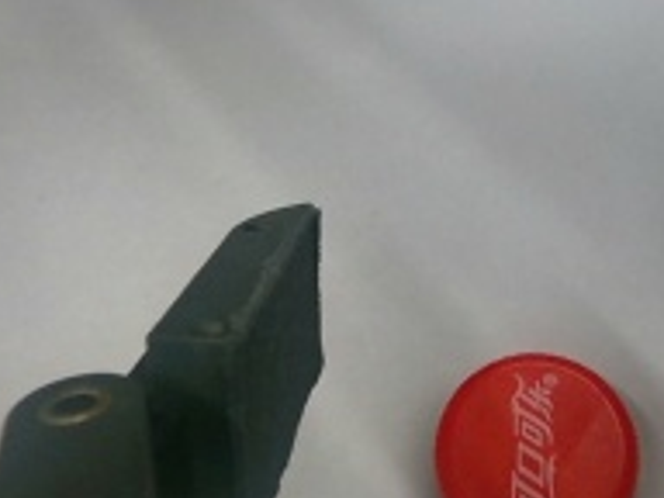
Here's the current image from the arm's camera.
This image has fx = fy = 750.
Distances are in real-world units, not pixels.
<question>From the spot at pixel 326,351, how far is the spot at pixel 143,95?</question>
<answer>In the real scene, the spot at pixel 326,351 and the spot at pixel 143,95 are separated by 76 millimetres, point to point.</answer>
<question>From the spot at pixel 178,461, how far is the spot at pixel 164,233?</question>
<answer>In the real scene, the spot at pixel 178,461 and the spot at pixel 164,233 are separated by 88 millimetres, point to point.</answer>
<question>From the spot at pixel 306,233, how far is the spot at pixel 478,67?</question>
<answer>In the real scene, the spot at pixel 306,233 and the spot at pixel 478,67 are separated by 80 millimetres, point to point.</answer>
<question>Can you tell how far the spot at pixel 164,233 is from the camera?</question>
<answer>The z-distance from the camera to the spot at pixel 164,233 is 153 millimetres.</answer>
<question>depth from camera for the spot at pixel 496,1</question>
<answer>The spot at pixel 496,1 has a depth from the camera of 161 millimetres.</answer>
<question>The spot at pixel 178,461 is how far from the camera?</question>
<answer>The range from the camera to the spot at pixel 178,461 is 69 millimetres.</answer>
